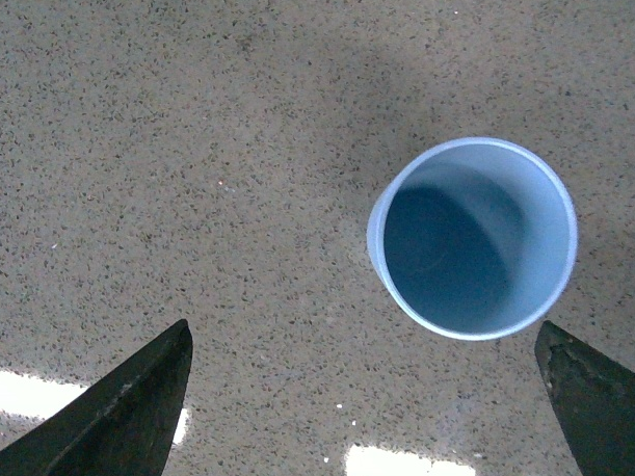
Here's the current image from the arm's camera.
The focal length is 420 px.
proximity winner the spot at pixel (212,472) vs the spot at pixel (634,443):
spot at pixel (634,443)
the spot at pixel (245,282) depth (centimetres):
25.9
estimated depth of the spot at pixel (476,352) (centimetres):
26.0
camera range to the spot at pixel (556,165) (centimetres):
26.8
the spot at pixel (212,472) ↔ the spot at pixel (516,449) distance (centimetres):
19.3
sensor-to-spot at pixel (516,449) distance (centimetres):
25.8
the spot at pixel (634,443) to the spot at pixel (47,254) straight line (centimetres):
29.2
